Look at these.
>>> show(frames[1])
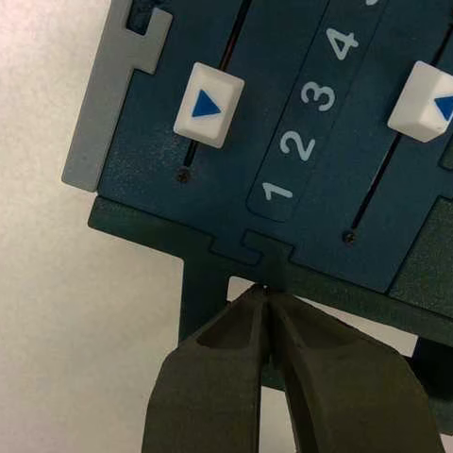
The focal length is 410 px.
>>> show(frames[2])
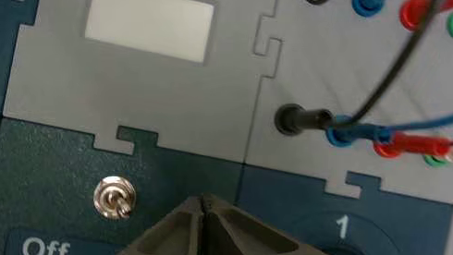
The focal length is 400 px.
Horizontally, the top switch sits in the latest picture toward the left.
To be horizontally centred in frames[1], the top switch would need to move left.
